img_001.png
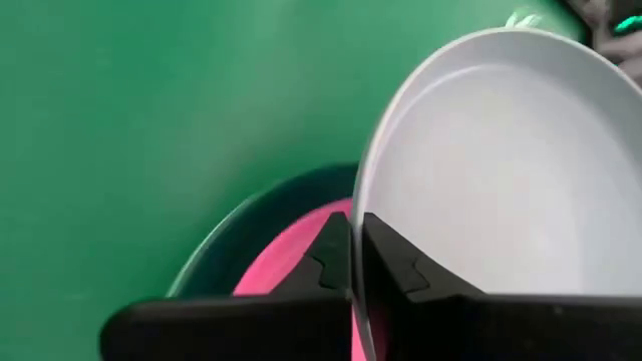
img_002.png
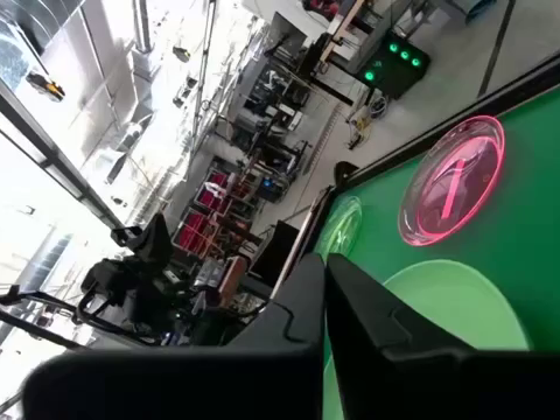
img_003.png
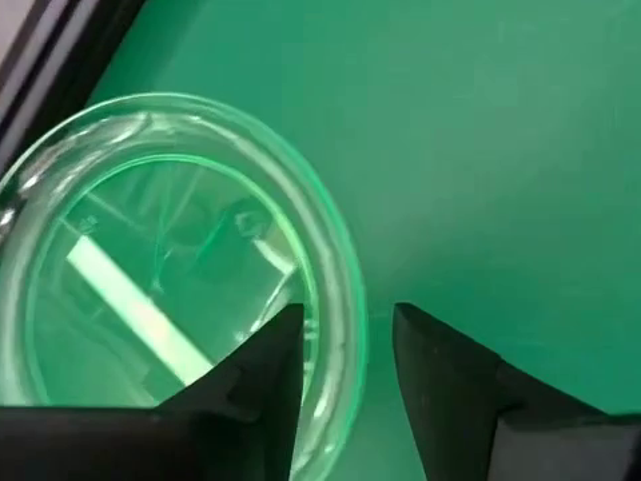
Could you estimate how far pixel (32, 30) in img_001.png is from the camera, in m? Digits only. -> 0.172
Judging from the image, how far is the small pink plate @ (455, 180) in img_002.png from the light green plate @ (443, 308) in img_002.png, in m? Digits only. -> 0.177
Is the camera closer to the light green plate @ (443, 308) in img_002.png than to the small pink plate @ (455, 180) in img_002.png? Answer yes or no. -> yes
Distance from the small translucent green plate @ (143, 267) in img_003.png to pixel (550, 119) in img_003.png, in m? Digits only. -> 0.140
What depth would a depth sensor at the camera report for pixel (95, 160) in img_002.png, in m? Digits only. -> 4.330
